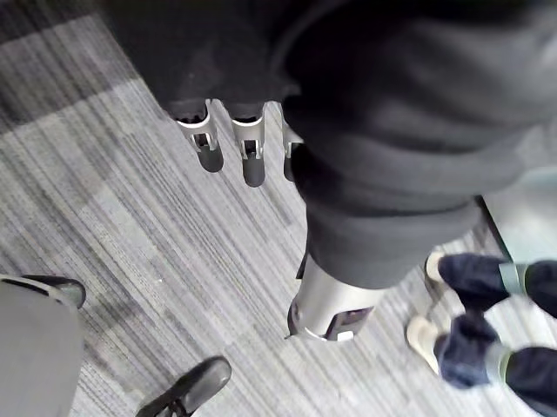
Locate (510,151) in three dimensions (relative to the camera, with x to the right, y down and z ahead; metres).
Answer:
(0.051, -0.015, 0.060)

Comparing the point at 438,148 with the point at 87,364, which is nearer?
the point at 438,148

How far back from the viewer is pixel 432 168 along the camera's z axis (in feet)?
0.223

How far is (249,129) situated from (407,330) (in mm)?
839

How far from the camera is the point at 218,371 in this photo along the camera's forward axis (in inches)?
23.72

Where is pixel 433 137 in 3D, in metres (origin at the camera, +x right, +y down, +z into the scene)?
(0.036, -0.019, 0.063)

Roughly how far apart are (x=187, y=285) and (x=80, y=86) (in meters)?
0.474

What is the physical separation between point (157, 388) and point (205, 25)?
0.709 metres

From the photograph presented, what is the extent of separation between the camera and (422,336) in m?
0.763

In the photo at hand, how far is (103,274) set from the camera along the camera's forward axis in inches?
21.89

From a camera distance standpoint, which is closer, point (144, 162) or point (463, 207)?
point (463, 207)

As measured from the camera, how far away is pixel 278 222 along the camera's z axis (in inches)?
26.65

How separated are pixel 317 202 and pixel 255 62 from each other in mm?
51

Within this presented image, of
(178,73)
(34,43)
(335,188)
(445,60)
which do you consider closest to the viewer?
(445,60)

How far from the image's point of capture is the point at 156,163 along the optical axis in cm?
59.3

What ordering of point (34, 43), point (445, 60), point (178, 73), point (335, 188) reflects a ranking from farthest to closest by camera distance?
1. point (34, 43)
2. point (178, 73)
3. point (335, 188)
4. point (445, 60)

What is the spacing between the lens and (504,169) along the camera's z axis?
6.4 centimetres

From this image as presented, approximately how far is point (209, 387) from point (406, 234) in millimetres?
656

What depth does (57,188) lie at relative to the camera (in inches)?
21.00

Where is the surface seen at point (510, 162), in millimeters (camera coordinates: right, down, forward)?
(53, -13, 62)

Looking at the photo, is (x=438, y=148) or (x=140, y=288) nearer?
(x=438, y=148)

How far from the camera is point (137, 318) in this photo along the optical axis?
1.872 feet
